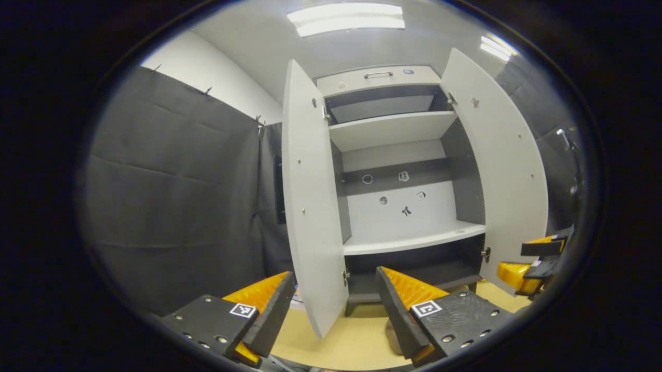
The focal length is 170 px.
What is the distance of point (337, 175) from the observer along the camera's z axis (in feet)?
2.070

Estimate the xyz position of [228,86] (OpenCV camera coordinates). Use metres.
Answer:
(-1.154, -1.279, 1.294)

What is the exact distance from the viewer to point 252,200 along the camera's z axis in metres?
1.141

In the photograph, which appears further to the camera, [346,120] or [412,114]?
[346,120]

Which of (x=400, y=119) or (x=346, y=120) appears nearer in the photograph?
(x=400, y=119)

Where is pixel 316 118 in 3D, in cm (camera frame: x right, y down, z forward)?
(-4.2, -21.8, 43.9)

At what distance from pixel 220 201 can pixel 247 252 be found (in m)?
0.428

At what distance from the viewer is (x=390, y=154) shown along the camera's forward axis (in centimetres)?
74.9

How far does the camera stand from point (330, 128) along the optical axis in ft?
1.861

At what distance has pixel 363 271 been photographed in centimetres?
62.5

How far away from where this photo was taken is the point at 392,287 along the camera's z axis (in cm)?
10.6

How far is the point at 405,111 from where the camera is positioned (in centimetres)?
70.2

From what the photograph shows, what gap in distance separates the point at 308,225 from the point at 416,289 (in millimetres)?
219

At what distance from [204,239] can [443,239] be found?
1111 mm

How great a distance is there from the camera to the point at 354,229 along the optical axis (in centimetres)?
75.0

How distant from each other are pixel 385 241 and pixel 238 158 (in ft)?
3.771

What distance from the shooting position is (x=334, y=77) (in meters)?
0.572

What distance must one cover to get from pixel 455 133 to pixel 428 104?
23.8cm

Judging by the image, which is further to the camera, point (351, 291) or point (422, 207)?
point (422, 207)

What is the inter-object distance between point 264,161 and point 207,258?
3.041 ft

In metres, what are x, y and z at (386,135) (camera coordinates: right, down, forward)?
(0.234, -0.242, 0.646)

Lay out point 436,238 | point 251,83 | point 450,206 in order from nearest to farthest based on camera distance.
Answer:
point 436,238
point 450,206
point 251,83

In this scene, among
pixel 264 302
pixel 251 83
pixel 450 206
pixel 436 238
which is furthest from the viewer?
pixel 251 83
